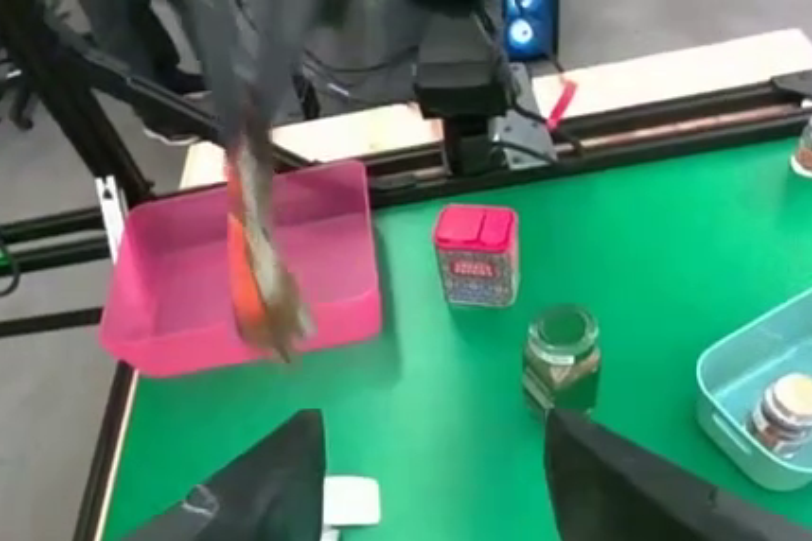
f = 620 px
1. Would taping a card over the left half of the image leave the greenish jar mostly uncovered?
yes
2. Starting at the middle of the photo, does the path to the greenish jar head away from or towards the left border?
away from
